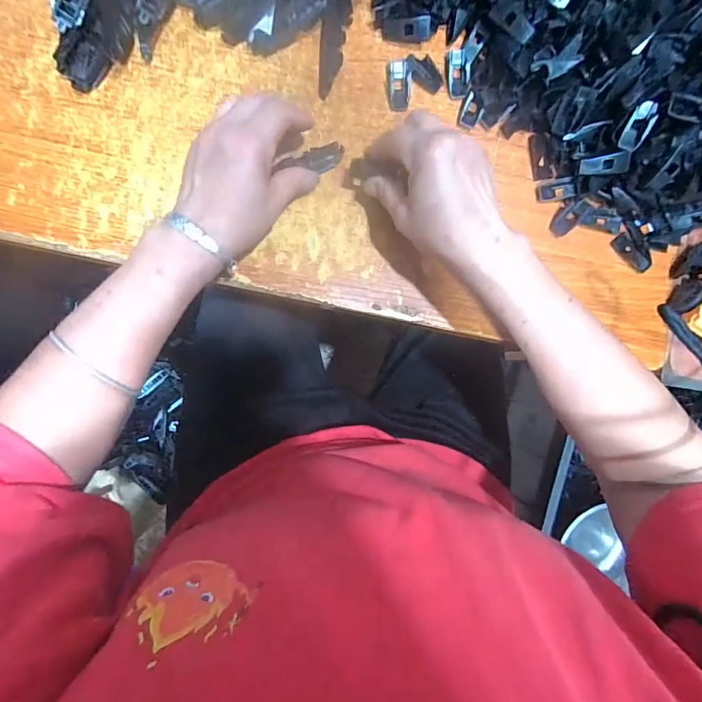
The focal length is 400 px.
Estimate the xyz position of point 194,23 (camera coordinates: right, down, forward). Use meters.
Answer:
(-0.140, -0.294, 0.358)

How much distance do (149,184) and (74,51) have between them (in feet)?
0.39

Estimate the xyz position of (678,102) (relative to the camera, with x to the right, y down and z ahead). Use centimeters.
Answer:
(28.9, -21.9, 35.1)

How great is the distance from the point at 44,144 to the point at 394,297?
1.082ft

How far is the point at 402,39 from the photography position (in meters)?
0.37

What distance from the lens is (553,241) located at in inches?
15.03

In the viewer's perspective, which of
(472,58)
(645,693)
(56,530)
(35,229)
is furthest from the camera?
(472,58)

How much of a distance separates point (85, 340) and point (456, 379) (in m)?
0.36

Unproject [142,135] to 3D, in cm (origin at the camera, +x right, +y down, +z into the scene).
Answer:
(-18.4, -19.0, 35.2)

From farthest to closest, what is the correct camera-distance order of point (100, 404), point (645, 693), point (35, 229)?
1. point (35, 229)
2. point (100, 404)
3. point (645, 693)

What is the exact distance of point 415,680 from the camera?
6.87 inches

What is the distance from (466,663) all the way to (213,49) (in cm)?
48.3

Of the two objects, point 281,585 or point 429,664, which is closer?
point 429,664

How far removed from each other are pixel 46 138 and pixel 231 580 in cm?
38.6

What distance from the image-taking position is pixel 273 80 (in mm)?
363

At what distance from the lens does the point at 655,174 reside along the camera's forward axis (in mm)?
355

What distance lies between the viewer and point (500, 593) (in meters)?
0.21

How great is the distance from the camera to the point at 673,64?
13.23 inches

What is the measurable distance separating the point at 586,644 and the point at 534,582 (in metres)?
0.04

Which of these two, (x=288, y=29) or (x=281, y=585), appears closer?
(x=281, y=585)

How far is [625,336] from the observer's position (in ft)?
1.26

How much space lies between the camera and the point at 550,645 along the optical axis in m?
0.19

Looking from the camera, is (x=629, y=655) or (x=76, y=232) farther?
(x=76, y=232)
